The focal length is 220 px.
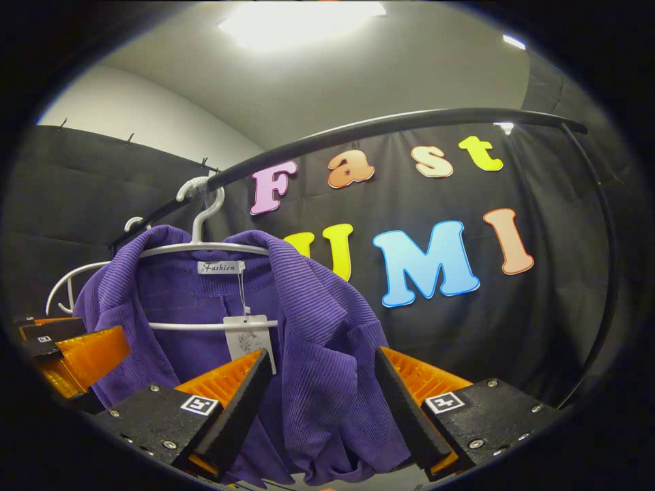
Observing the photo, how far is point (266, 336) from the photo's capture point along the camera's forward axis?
0.214m

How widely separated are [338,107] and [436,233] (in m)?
2.096

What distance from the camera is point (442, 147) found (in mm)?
877

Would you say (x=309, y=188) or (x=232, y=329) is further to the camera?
(x=309, y=188)

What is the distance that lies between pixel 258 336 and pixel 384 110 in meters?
2.720

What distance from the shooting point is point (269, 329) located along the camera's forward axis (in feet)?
0.714

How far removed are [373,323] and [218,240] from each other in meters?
0.977

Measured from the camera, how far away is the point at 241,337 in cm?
20.5

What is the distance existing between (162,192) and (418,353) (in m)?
1.429

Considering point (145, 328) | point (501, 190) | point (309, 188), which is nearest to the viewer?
point (145, 328)

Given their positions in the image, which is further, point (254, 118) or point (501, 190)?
point (254, 118)

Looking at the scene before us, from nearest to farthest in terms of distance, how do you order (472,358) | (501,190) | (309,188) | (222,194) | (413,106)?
1. (222,194)
2. (472,358)
3. (501,190)
4. (309,188)
5. (413,106)

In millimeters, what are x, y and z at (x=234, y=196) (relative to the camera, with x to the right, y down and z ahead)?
(-516, -311, 1112)

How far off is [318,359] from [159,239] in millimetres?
218

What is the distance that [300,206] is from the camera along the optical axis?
97.1 centimetres

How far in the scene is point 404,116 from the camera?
0.452 ft

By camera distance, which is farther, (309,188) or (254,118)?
(254,118)

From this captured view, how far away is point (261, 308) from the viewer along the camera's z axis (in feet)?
0.737

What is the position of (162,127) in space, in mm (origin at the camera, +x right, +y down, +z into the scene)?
(-1427, -1189, 1201)

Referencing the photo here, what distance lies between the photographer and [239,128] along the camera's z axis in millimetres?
2133

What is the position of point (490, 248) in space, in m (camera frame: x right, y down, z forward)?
(0.594, 0.008, 0.636)

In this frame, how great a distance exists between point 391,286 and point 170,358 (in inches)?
26.50

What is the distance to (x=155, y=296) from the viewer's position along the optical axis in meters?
0.183
